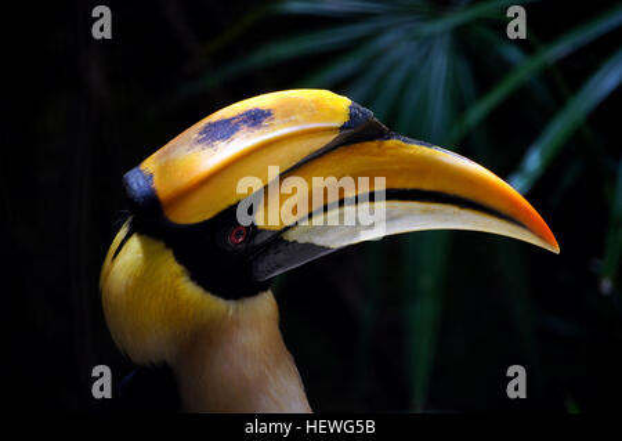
Question: Verify: width of the great hornbill located at 234,264 > 160 mm?
Answer: yes

Question: Along the viewing direction, how far away is the great hornbill located at 234,264, in millimeters? Leave out the unit.
Answer: 767

